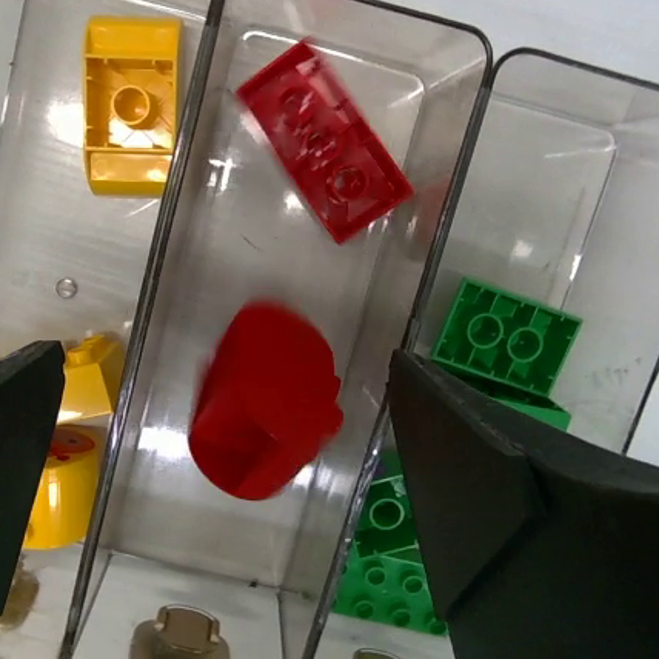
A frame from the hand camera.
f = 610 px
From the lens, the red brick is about 20.7 centimeters away.
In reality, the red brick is 3.2 centimeters wide.
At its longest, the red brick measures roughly 6.4 centimeters.
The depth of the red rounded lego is 17.7 centimeters.
